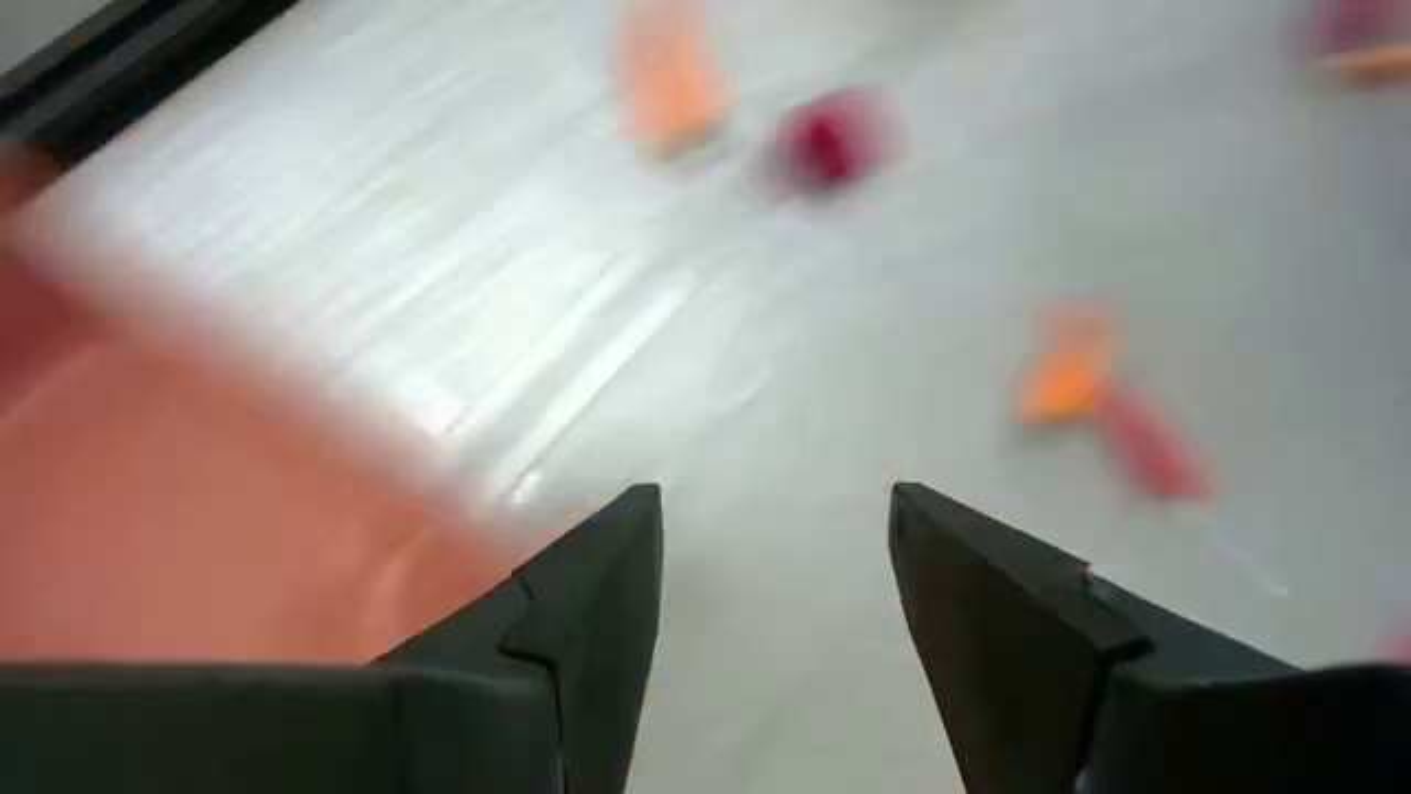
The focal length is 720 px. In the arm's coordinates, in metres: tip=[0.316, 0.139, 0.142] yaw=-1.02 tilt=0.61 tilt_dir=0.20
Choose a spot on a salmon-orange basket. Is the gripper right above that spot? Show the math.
Salmon-orange basket: pixel (179, 497)
Where the gripper would land: (645, 548)
Offset right in the image ≈ -0.143 m
Offset up in the image ≈ 0.014 m
Image right, in the arm's axes = (cos(yaw), sin(yaw)) = (cos(-1.02), sin(-1.02)) = (0.523, -0.852)
Image up, in the arm's axes = (-sin(yaw), cos(yaw)) = (0.852, 0.523)
Move = offset right × image right + offset up × image up = -0.143 × (0.523, -0.852) + 0.014 × (0.852, 0.523) = (-0.063, 0.129) m
New position = tip + move = (0.316, 0.139) + (-0.063, 0.129) = (0.253, 0.268) m
Length of the move = √((-0.063)² + 0.129²) = 0.144 m
Lined up (within 0.02 m)? 0.144 ≥ 0.02, so no
